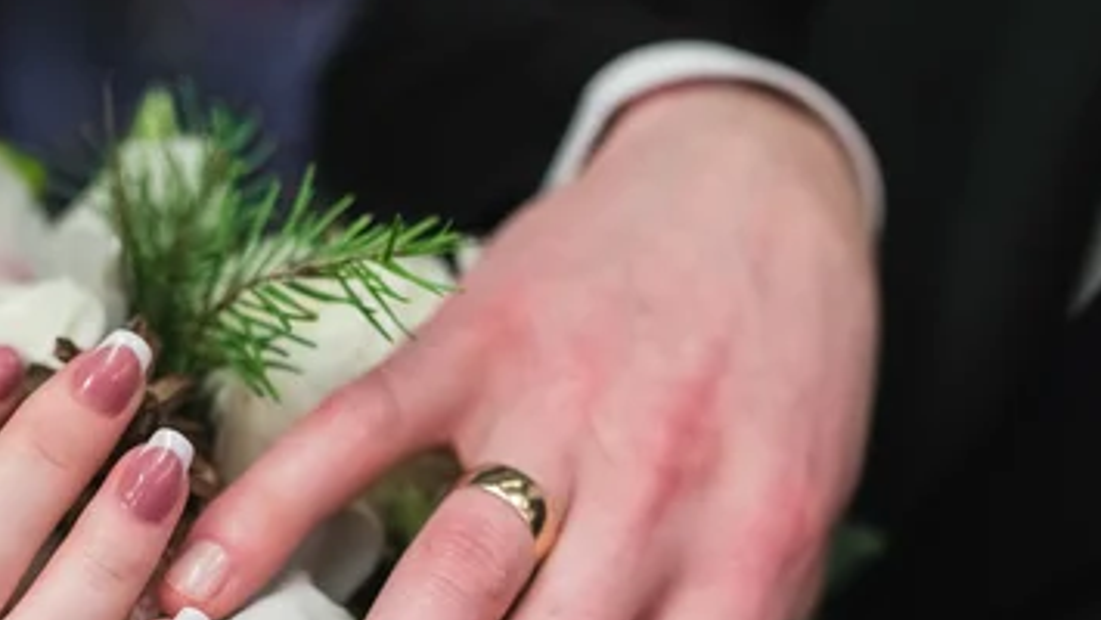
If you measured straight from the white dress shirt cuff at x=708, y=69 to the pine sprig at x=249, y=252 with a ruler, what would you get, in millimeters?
about 134mm
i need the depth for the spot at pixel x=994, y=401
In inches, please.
about 23.2in
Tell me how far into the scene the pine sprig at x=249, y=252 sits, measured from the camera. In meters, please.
about 0.517m
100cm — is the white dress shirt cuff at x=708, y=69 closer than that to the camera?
yes
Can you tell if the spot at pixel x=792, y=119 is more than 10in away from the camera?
yes
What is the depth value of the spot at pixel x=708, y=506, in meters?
about 0.512m
